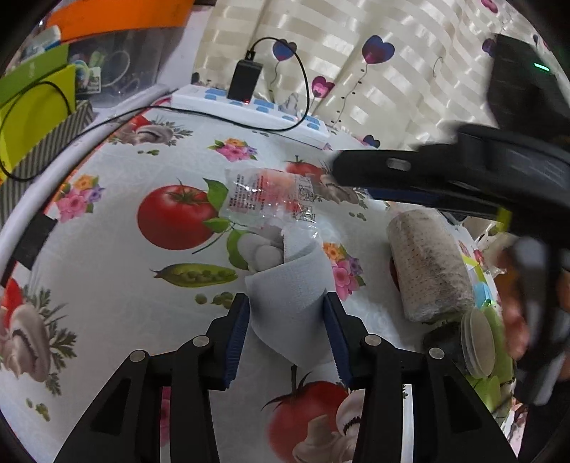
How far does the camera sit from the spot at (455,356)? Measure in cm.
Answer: about 12.4 centimetres
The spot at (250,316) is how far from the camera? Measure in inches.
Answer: about 4.4 inches
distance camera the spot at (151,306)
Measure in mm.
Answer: about 113 millimetres
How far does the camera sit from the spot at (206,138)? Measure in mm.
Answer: about 235 millimetres
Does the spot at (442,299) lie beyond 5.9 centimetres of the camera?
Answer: yep
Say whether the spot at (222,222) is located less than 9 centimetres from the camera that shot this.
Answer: nope
